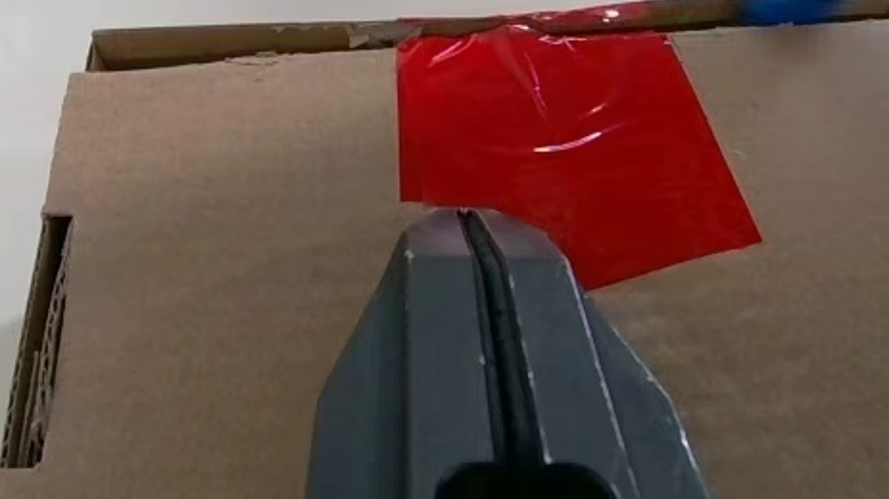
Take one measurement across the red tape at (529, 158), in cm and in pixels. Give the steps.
Real size ~ 5.1 cm
Edges: (400, 158), (724, 158)
Size in the image = 724 - 400 = 324 px
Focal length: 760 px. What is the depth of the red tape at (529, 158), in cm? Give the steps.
Depth = focal length * real size / size in the image = 760 * 5.1 / 324 = 12.0 cm
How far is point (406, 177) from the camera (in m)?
0.11
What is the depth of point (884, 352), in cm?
10.0
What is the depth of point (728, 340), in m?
0.10
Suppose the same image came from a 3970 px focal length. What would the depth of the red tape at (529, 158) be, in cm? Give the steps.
Depth = focal length * real size / size in the image = 3970 * 5.1 / 324 = 62.5 cm
